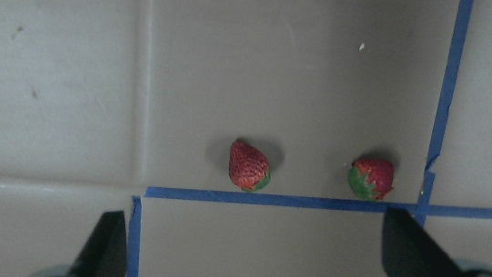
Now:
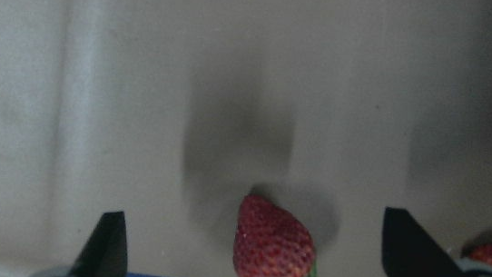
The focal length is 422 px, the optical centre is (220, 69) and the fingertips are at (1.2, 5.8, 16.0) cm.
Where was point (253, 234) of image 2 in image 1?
[237, 158]
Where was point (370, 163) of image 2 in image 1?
[296, 120]
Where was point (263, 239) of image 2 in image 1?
[242, 160]
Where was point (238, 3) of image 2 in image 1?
[221, 46]
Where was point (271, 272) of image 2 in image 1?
[246, 174]
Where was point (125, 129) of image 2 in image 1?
[169, 114]
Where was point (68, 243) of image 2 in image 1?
[142, 175]
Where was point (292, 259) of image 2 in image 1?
[256, 168]
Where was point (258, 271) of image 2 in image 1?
[240, 175]
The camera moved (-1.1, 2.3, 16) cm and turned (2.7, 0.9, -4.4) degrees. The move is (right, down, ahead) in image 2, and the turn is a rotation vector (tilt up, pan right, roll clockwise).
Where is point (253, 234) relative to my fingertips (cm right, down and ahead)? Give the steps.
In image 1: (237, 158)
Lens distortion: small
Without the rotation = (237, 158) rotated by (-2.7, -0.9, 4.4) degrees = (223, 180)
Shift in y = 180 - 234 = -54 px
Pixels from centre = 180 - 69 = 111 px
Depth = (focal length * move down - pixels from centre * move ahead) / shift = (422 * 2.3 - 111 * 16) / (-54) = (970.6 - 1776) / (-54) = -805.4 / (-54) = 14.9 cm
Right of the camera = (x - centre x) * depth / focal length = (253 - 220) * 14.9 / 422 = 1.2 cm
Down from the camera = (y - centre y) * depth / focal length = (234 - 69) * 14.9 / 422 = 5.8 cm
From the fingertips = (right, down, depth) - fingertips = (1.2, 5.8, 14.9) - (1.2, 5.8, 16.0) = (0.0, 0.0, -1.1) cm
Between the fingers? yes
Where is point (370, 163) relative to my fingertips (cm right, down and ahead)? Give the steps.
In image 1: (296, 120)
Lens distortion: small
Without the rotation = (296, 120) rotated by (-2.7, -0.9, 4.4) degrees = (285, 146)
Shift in x = 285 - 370 = -85 px
Pixels from centre = 285 - 220 = 65 px
Depth = (focal length * move right - pixels from centre * move ahead) / shift = (422 * (-1.1) - 65 * 16) / (-85) = (-464.2 - 1040) / (-85) = -1504.2 / (-85) = 17.7 cm
Right of the camera = (x - centre x) * depth / focal length = (370 - 220) * 17.7 / 422 = 6.3 cm
Down from the camera = (y - centre y) * depth / focal length = (163 - 69) * 17.7 / 422 = 3.9 cm
From the fingertips = (right, down, depth) - fingertips = (6.3, 3.9, 17.7) - (1.2, 5.8, 16.0) = (5.1, -1.9, 1.7) cm
Between the fingers? no
